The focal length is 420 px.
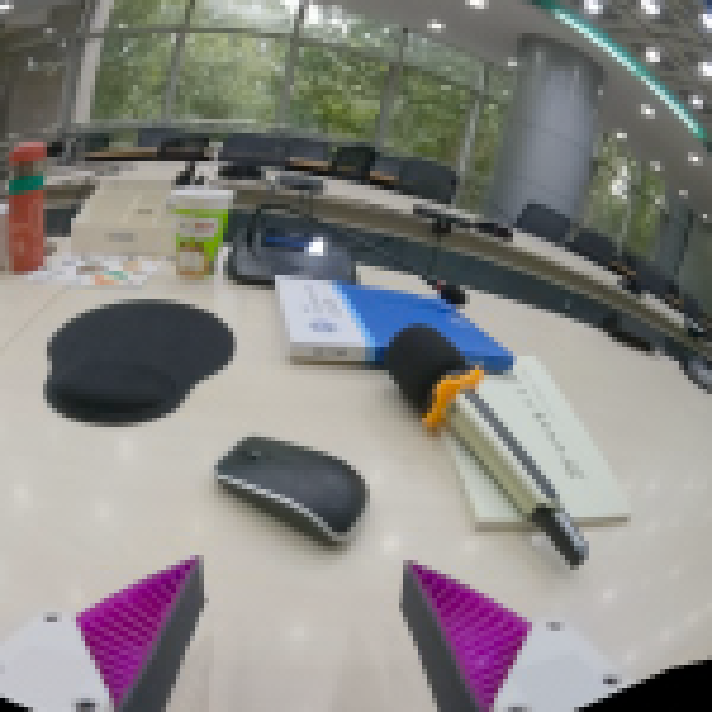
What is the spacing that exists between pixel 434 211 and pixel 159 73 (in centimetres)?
443.5

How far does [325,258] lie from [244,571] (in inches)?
20.88

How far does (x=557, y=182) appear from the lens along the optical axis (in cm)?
344.5

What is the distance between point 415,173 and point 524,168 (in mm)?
1318

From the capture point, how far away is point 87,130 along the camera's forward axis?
12.696ft

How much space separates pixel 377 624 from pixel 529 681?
168 mm

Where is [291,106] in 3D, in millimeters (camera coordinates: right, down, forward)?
(-676, -3144, 4449)

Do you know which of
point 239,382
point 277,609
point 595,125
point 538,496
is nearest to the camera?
point 277,609

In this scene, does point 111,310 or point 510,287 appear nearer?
point 111,310

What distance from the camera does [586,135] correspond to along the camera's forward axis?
3.19m

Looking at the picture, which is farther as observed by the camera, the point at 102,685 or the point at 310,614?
the point at 310,614

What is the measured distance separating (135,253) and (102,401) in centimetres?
43.2

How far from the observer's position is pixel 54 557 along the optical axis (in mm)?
181

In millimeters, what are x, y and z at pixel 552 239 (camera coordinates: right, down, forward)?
(1781, -1084, 3326)

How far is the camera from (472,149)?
5.10 metres

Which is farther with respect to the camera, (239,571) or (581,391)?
(581,391)

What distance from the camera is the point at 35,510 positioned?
202mm

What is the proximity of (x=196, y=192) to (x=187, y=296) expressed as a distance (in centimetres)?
14.8

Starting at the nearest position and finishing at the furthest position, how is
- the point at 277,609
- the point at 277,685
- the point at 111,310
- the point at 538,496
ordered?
the point at 277,685 → the point at 277,609 → the point at 538,496 → the point at 111,310

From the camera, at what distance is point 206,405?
34.6cm

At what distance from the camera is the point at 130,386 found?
31.7 cm

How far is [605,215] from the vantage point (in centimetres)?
512.3

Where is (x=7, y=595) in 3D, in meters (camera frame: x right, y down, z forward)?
(-0.201, 0.134, 0.143)
